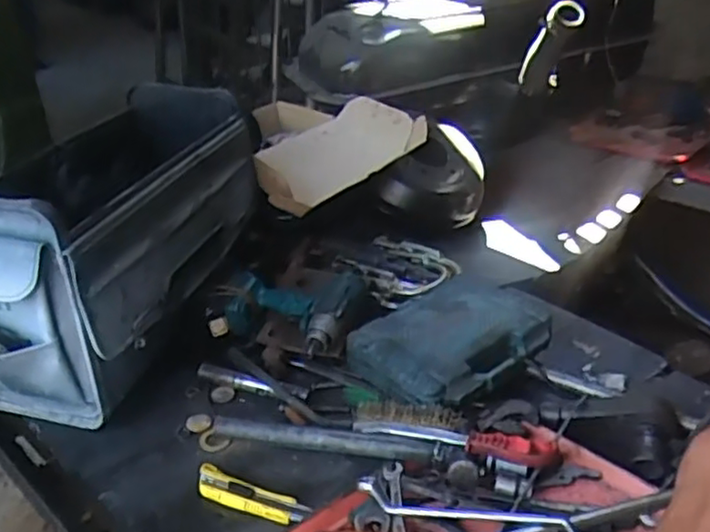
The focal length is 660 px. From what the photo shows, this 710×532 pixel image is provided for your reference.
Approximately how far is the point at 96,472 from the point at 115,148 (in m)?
0.51

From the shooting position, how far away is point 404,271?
3.516 ft

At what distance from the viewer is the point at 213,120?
105.4 cm

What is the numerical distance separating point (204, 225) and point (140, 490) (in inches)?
15.13

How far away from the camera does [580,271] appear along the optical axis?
4.982 ft

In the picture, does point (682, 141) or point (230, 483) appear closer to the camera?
point (230, 483)

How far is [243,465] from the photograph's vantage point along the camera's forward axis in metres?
0.78

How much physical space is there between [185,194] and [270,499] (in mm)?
415

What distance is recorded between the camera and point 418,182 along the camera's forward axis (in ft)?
3.97

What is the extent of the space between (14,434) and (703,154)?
1.48 metres

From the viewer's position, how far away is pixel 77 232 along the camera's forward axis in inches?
28.35

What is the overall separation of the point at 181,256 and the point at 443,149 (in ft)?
1.91

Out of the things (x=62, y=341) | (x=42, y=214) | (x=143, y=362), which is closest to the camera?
(x=42, y=214)

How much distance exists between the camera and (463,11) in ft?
4.39

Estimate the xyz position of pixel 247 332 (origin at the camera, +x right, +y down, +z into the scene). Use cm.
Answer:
(-15.8, 9.7, 96.8)

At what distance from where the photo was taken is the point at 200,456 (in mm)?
799

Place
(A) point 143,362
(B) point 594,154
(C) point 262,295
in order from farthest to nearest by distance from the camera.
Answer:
(B) point 594,154 > (C) point 262,295 > (A) point 143,362

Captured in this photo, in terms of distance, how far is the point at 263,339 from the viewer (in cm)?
95.7

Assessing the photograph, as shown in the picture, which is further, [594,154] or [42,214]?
[594,154]

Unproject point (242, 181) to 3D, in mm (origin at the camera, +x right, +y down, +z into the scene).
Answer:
(-181, -136, 1063)

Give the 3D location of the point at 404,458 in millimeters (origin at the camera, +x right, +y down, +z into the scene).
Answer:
(56, 220, 756)

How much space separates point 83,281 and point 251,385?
27.2 centimetres

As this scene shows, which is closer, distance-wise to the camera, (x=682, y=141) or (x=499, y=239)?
(x=499, y=239)
